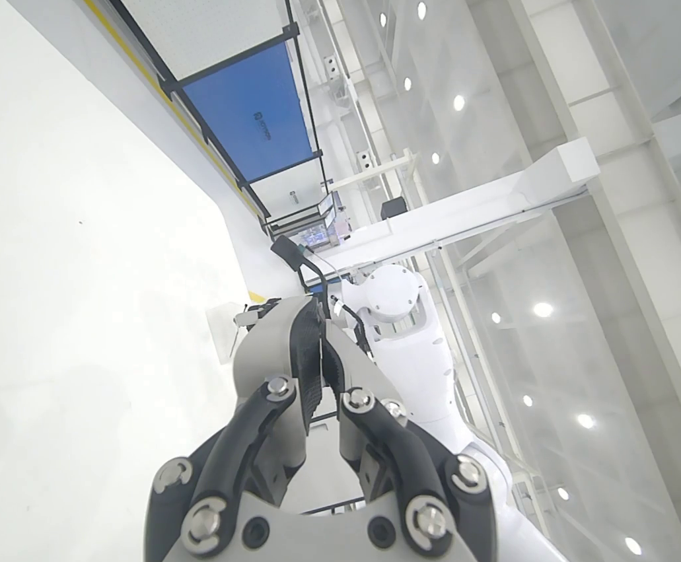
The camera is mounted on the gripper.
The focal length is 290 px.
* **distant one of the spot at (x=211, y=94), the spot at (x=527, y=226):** The spot at (x=527, y=226).
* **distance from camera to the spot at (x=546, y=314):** 3.5 metres.
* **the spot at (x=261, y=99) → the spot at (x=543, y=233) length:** 3.1 metres.
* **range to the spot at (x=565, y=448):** 3.6 metres.
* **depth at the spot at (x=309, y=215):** 3.7 metres.
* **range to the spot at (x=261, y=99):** 2.3 metres.
